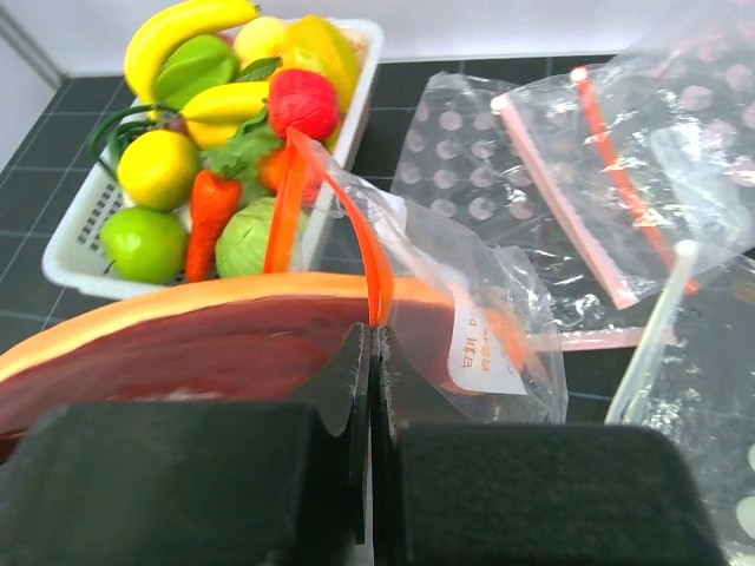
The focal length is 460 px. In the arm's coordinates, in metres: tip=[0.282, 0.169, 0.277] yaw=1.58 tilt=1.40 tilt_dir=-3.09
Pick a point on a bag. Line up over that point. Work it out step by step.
Bag: at (635, 144)
Spot straight below the gripper: (447, 461)
Offset right in the picture ≈ 0.196 m
Offset up in the picture ≈ 0.265 m
Picture right, in the arm's axes = (cos(yaw), sin(yaw)) = (cos(1.58), sin(1.58)) = (-0.009, 1.000)
Picture up, in the arm's axes = (-sin(yaw), cos(yaw)) = (-1.000, -0.009)
Move = offset right × picture right + offset up × picture up = 0.196 × (-0.009, 1.000) + 0.265 × (-1.000, -0.009) = (-0.267, 0.194) m
Goal = tip + move = (0.282, 0.169) + (-0.267, 0.194) = (0.015, 0.363) m
Length of the move = √((-0.267)² + 0.194²) = 0.330 m
Already lined up (within 0.02 m)? 0.330 ≥ 0.02, so no
